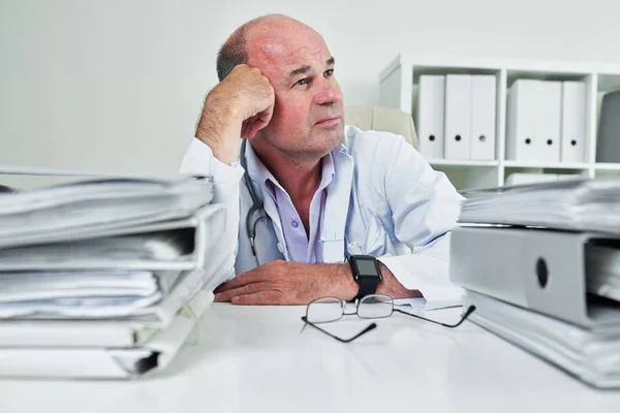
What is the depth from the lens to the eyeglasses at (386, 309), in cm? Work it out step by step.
Edges: (301, 319), (476, 308)
Physical size across the line of sight ≈ 24.9 cm
Size in the image = √((476 − 301)² + (319 − 308)²) = 175 px
Focal length ≈ 500 px
Distance = focal length × physical size ÷ size in the image = 500 × 24.9 ÷ 175 = 71.1 cm
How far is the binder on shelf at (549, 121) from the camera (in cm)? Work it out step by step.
Edges: (551, 80), (548, 162)
Physical size across the line of sight ≈ 36.2 cm
Size in the image = √((551 − 548)² + (162 − 80)²) = 82 px
Distance = focal length × physical size ÷ size in the image = 500 × 36.2 ÷ 82 = 220.7 cm
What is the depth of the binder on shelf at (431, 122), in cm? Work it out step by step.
Edges: (431, 75), (429, 159)
Physical size across the line of sight ≈ 37.4 cm
Size in the image = √((431 − 429)² + (159 − 75)²) = 84 px
Distance = focal length × physical size ÷ size in the image = 500 × 37.4 ÷ 84 = 222.6 cm
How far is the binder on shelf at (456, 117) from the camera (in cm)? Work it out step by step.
Edges: (458, 74), (457, 159)
Physical size across the line of sight ≈ 37.3 cm
Size in the image = √((458 − 457)² + (159 − 74)²) = 85 px
Distance = focal length × physical size ÷ size in the image = 500 × 37.3 ÷ 85 = 219.4 cm
